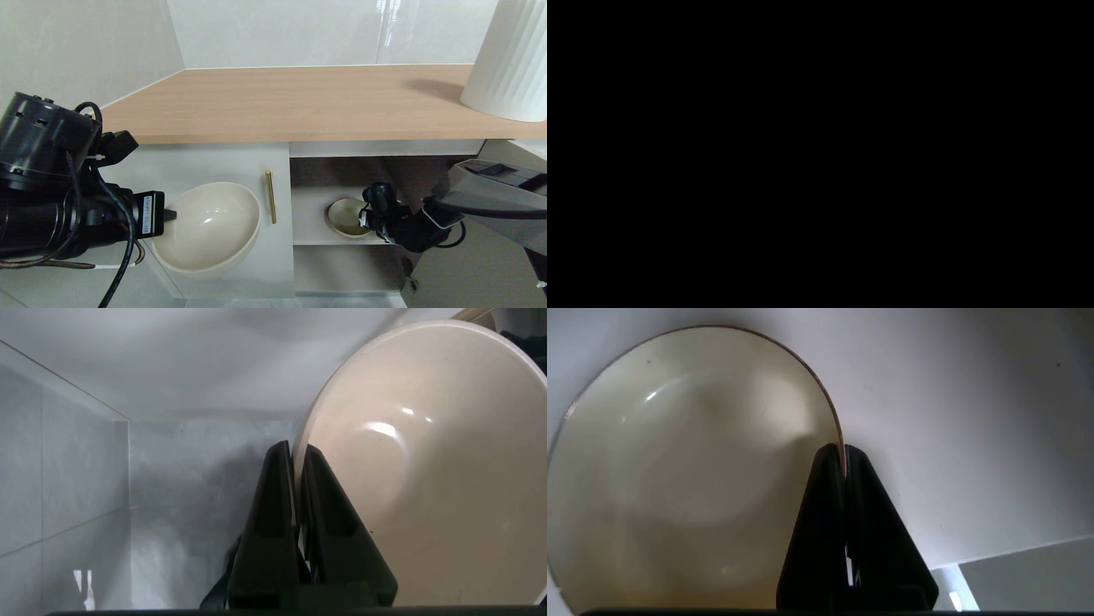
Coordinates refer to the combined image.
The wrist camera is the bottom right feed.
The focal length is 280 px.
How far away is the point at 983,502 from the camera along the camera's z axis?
0.151 m

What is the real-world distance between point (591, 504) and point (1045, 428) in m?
0.250

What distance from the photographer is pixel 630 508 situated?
0.510 feet

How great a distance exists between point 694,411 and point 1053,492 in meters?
0.202

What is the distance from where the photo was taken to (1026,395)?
157mm

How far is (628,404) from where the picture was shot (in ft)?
0.514

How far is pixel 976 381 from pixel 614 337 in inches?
9.40

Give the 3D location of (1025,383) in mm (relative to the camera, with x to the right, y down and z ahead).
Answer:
(117, -44, 158)

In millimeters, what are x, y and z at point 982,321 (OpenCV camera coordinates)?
(97, -84, 167)

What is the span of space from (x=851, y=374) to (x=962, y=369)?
0.065m

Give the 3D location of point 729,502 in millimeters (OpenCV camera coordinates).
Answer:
(-51, 23, 157)

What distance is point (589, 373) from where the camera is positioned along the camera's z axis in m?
0.190

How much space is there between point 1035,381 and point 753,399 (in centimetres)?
15.9

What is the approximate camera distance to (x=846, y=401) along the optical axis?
0.168 m

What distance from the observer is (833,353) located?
17.4cm

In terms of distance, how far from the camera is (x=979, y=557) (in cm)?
14.9

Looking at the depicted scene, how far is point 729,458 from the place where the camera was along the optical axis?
0.158 m

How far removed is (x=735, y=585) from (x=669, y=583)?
3.4 cm
